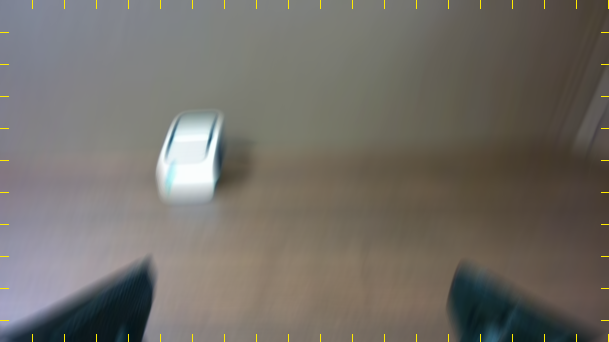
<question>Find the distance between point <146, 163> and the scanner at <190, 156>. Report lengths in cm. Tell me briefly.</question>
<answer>Roughly 18.8 cm.</answer>
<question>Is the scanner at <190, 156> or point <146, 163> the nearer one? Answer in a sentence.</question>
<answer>The scanner at <190, 156> is the nearer one.</answer>
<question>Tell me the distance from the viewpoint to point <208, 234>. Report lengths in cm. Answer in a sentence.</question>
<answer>Its depth is about 40.4 cm.</answer>
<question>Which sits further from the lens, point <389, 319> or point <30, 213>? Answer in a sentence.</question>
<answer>It's point <30, 213>.</answer>
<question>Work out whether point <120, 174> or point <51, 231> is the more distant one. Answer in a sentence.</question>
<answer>Point <120, 174> is the more distant one.</answer>
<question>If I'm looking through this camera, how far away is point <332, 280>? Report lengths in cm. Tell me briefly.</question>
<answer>Roughly 32.6 cm from the viewpoint.</answer>
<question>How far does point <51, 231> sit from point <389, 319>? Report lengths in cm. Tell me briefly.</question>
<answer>45.2 cm</answer>
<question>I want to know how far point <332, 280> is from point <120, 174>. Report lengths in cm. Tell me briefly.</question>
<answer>Roughly 46.1 cm in a straight line.</answer>
